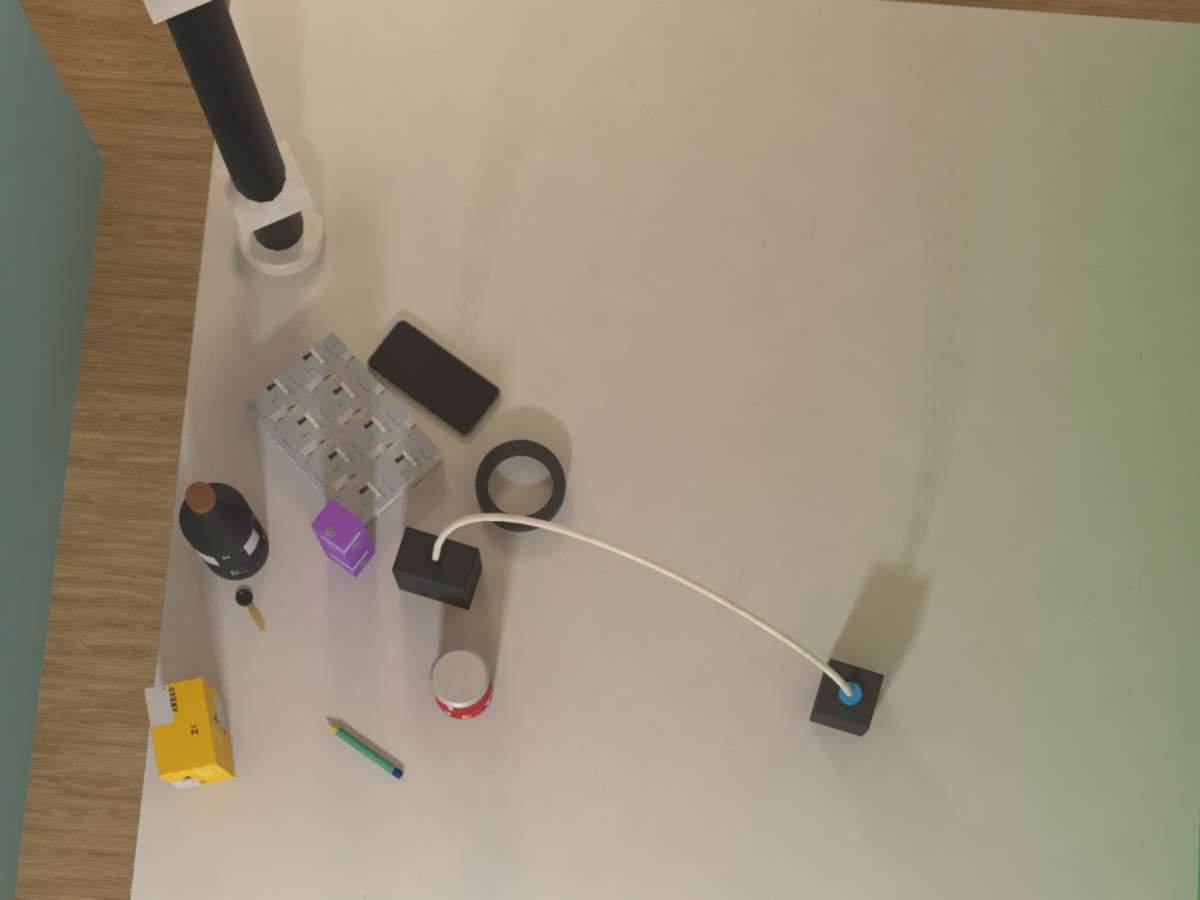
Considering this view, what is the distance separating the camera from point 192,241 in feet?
12.977

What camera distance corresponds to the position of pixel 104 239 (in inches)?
155.69

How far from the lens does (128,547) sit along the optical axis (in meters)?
3.851

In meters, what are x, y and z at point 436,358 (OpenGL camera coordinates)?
(-0.191, 0.107, -3.012)

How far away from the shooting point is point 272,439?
298.9 centimetres

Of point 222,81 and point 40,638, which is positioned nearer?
point 222,81

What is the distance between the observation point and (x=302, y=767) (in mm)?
2916

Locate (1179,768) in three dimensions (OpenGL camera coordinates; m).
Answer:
(0.656, -0.361, -2.926)

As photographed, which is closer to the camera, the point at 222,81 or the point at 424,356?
the point at 222,81

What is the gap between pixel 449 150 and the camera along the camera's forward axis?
10.092 ft

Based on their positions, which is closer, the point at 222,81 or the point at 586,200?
the point at 222,81

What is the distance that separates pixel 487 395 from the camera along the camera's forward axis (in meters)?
3.003

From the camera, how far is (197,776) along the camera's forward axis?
9.264 ft

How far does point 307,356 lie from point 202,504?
1.178ft

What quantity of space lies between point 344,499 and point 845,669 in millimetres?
599

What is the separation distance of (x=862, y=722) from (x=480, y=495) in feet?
1.658

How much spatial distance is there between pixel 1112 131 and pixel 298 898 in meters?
1.311

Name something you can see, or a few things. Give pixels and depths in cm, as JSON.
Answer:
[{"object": "can", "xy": [461, 683], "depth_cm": 281.6}, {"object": "book", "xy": [345, 431], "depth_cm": 296.6}]
